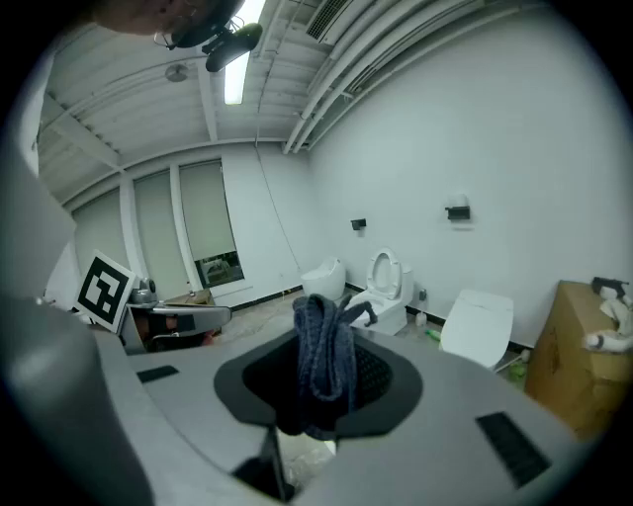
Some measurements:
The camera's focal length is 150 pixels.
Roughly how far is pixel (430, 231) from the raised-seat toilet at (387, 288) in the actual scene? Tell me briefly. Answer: Estimated: 2.1 feet.
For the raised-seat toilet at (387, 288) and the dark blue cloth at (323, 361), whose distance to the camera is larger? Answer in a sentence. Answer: The raised-seat toilet is the more distant one.
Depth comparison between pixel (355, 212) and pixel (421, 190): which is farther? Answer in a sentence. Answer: Pixel (355, 212) is more distant.
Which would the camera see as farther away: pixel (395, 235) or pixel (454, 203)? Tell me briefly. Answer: Pixel (395, 235), I'd say.
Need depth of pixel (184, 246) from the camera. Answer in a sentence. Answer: I'd estimate 6.1 feet.
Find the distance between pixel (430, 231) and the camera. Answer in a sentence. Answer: The depth is 3.7 feet.
